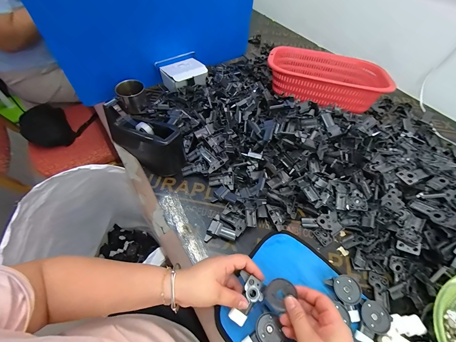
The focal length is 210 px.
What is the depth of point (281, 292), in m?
0.298
